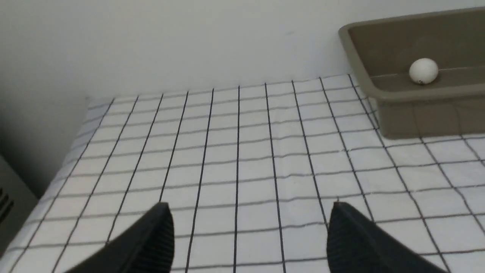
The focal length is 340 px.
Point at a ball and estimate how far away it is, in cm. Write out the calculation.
Position in the image: (423, 69)
Edge pixels: (423, 58), (423, 84)
Apparent size = 84 - 58 = 26 px
True size ≈ 3.9 cm
Depth = focal length * true size / apparent size = 340 * 3.9 / 26 = 51.0 cm
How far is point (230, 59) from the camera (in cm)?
59.6
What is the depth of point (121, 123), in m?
0.578
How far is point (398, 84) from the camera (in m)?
0.546
